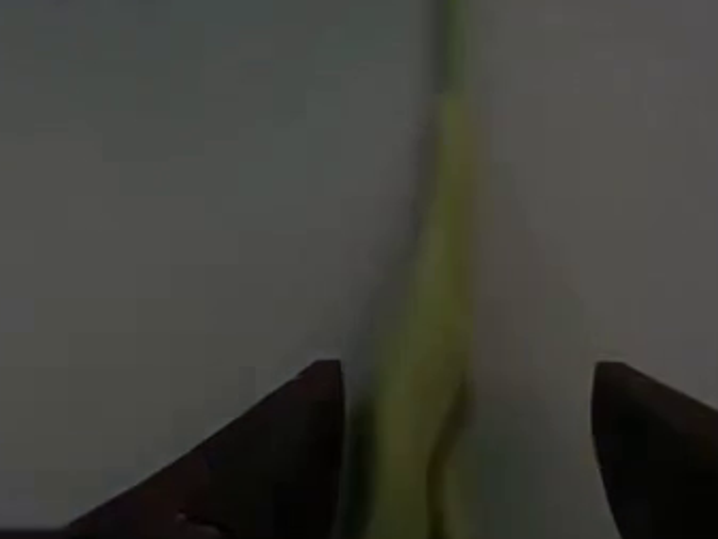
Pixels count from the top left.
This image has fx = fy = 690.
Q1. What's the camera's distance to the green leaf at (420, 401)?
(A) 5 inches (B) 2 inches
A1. (A) 5 inches

